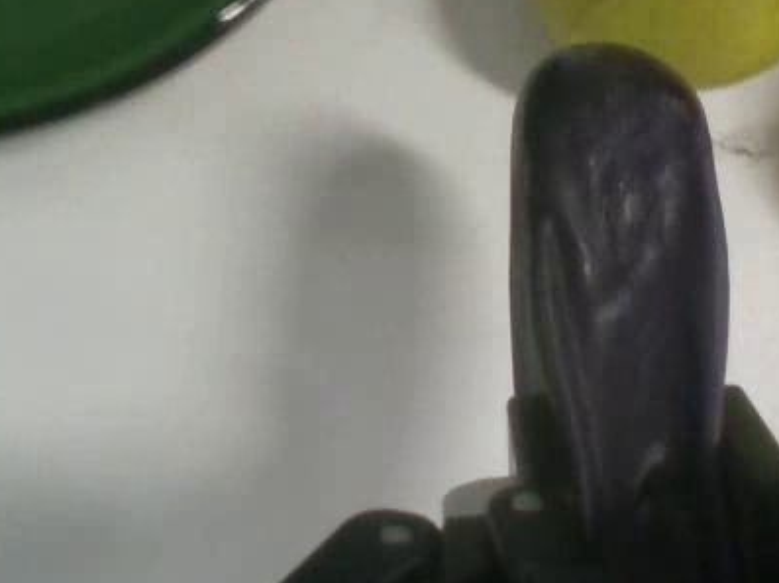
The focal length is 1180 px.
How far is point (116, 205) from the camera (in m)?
0.273
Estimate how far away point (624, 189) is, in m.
0.174
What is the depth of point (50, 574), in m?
0.263
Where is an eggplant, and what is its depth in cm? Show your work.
Position in the image: (617, 220)
Edge pixels: (515, 353), (724, 341)
Span in pixels = sqrt((724 - 515)^2 + (353 - 341)^2) = 209 px
True span: about 3.0 cm
Depth = focal length * true span / span in pixels = 1180 * 3.0 / 209 = 16.9 cm
